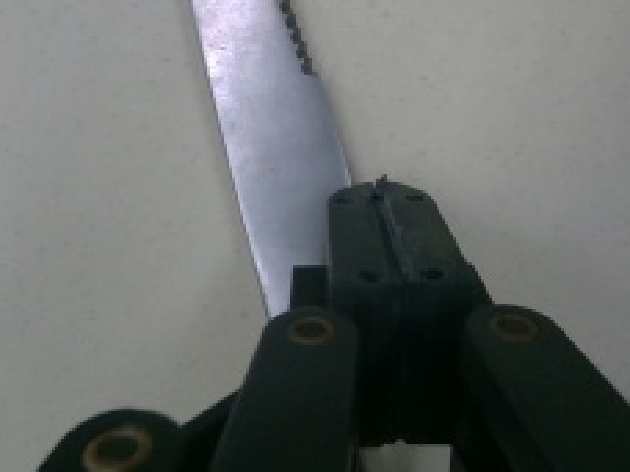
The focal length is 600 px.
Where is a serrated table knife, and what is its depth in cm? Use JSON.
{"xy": [258, 92], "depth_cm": 10.8}
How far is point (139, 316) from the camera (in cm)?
11.5
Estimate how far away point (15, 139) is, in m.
0.12
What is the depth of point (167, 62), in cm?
12.0
